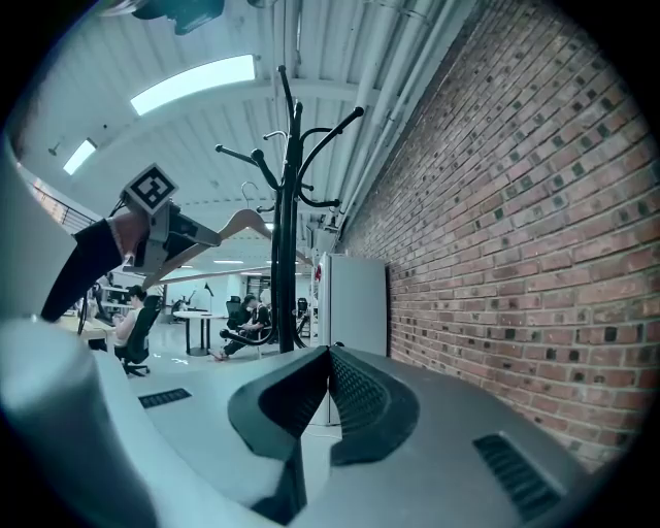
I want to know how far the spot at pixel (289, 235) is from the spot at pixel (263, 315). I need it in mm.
Roughly 2562 millimeters in a straight line.

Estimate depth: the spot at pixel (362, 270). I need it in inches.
Around 51.8 inches.

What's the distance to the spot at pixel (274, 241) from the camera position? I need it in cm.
It's about 31.8 centimeters away.

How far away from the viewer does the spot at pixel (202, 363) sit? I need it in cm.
188.8 centimeters from the camera.

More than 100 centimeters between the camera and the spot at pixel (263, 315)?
Yes.

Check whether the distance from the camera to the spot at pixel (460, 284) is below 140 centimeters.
Yes.

